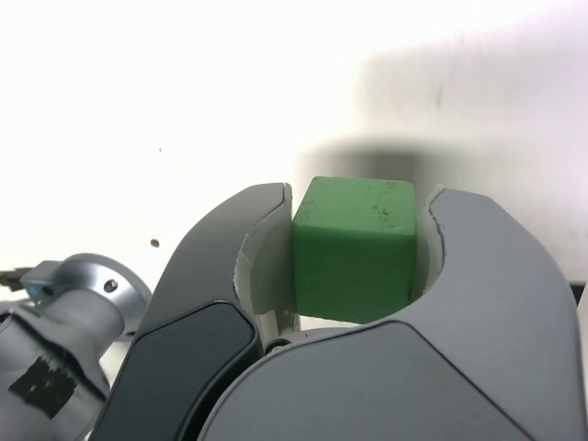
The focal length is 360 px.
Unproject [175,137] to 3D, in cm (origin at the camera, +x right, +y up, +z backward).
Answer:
(-8.3, 6.0, -25.5)

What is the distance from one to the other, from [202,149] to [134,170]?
6.2cm

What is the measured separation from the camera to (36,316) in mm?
274

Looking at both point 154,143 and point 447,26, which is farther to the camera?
point 154,143

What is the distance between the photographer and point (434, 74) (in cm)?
20.4

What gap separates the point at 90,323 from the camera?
0.988 ft

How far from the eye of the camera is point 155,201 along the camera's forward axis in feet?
0.94

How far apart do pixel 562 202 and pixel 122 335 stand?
381 mm

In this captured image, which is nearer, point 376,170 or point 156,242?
point 376,170

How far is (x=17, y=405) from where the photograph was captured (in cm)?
24.5

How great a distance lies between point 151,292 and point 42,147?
0.15 meters

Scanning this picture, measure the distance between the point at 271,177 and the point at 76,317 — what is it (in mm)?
203

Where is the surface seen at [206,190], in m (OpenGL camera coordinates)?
(-0.064, 0.023, -0.272)

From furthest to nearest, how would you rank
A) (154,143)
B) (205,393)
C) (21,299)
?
(21,299)
(154,143)
(205,393)

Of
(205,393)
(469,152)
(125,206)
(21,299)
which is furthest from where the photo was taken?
(21,299)

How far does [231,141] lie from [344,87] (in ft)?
0.28

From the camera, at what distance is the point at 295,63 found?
0.21 metres

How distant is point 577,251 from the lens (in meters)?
0.24

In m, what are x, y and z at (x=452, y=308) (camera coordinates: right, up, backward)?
(0.029, -0.016, -0.064)

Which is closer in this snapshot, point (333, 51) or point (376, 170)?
point (333, 51)

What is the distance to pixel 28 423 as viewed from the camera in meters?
0.25

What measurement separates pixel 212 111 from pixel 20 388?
234mm

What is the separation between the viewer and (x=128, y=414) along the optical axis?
58 millimetres
